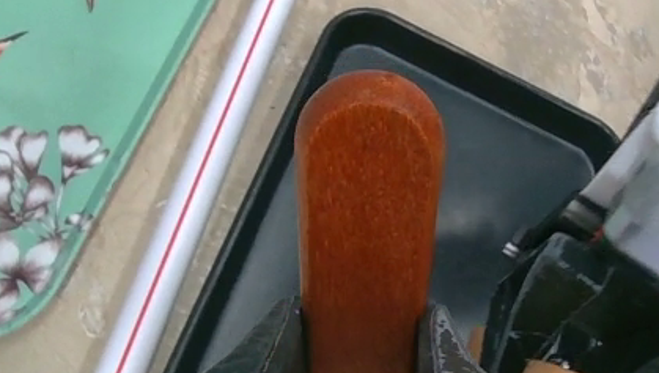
the spot at pixel (106, 32) depth estimate - 43.3 centimeters
distance camera to the spot at pixel (516, 224) - 45.9 centimeters
depth reading for the spot at pixel (117, 304) - 38.4 centimeters
distance camera to the spot at pixel (623, 112) - 51.7 centimeters
